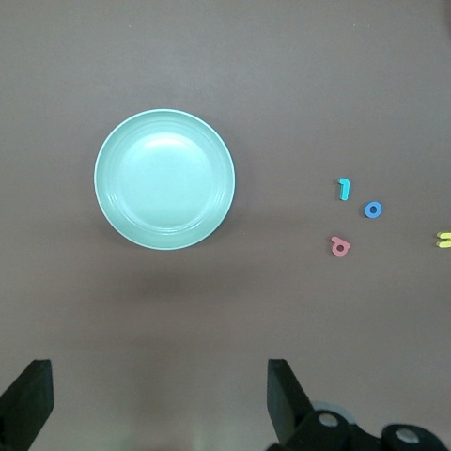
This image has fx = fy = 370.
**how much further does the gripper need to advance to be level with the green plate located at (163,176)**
14.8 inches

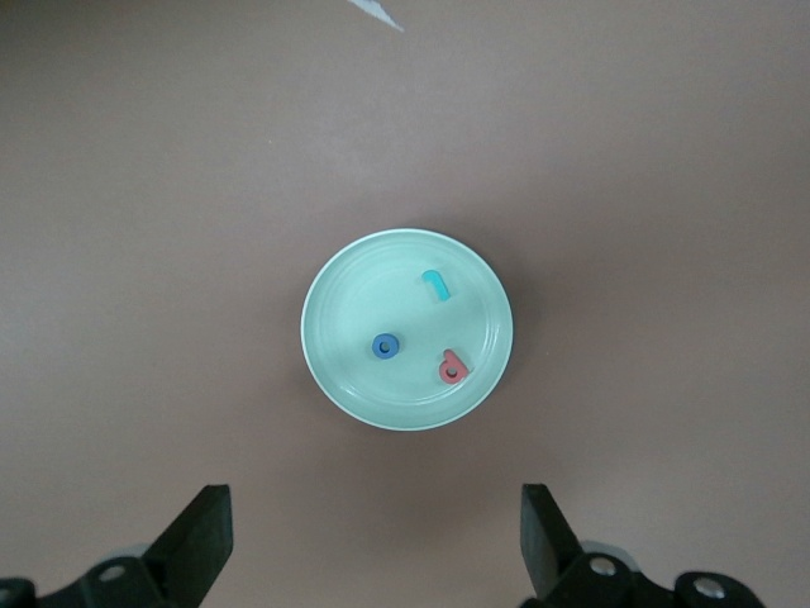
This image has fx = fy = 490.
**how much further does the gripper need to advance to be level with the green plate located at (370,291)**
12.2 inches

